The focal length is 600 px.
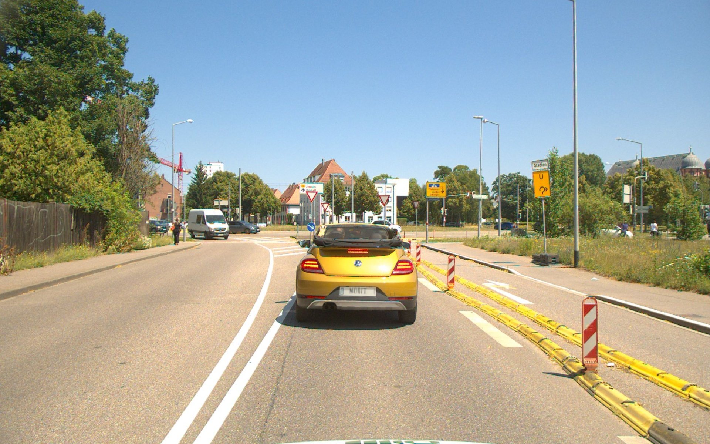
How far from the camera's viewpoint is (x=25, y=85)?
30.7 metres

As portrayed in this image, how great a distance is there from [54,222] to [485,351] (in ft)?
63.4

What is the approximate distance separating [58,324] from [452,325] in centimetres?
601

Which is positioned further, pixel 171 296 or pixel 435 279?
pixel 435 279

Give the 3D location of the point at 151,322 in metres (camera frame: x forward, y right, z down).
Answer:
(9.12, -3.21, 1.51)

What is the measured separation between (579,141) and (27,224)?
17.9 m

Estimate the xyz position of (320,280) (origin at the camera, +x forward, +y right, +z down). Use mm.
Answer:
(8021, -540, 794)

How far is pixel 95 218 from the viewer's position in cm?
2652

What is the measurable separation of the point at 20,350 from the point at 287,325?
338 centimetres

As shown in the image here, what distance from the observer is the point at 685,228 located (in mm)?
43199

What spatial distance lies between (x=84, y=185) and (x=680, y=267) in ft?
83.1

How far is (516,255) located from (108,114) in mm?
26782

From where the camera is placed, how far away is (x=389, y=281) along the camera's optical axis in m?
8.03

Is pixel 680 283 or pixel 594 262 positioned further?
pixel 594 262

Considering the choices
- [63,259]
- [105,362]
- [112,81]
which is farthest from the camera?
[112,81]

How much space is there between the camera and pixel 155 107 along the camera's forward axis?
4190 cm

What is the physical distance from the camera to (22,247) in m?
18.8

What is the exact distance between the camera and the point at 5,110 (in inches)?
1228

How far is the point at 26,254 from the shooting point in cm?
1899

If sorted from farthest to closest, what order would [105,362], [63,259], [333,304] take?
[63,259] → [333,304] → [105,362]

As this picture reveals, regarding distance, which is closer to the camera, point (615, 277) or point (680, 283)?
point (680, 283)

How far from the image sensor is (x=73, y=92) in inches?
1208

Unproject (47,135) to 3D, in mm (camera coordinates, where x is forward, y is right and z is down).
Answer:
(28686, -15076, -3792)
